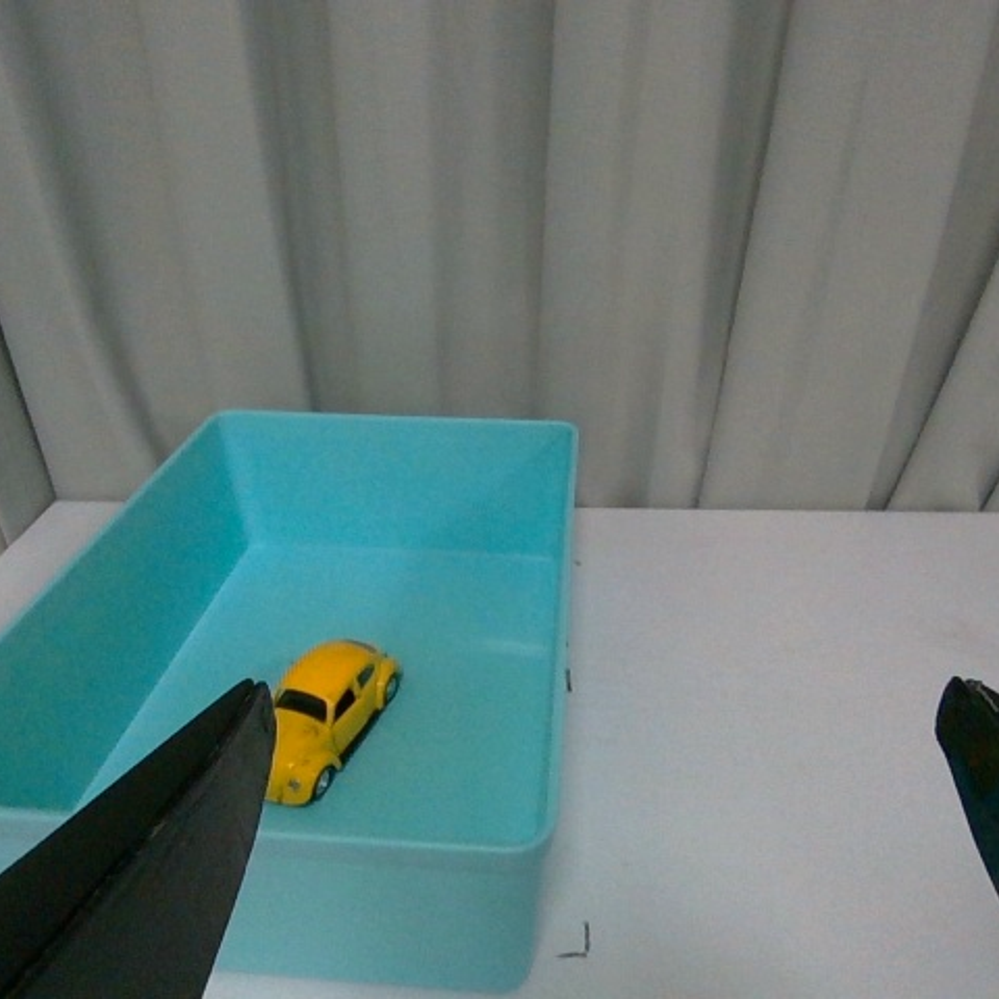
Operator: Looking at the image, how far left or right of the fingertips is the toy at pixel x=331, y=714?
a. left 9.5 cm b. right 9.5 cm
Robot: a.
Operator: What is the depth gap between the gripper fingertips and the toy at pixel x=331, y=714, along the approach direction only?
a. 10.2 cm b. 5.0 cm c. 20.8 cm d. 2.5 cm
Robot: c.
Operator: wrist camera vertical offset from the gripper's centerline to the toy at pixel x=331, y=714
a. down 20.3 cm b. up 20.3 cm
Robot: a.
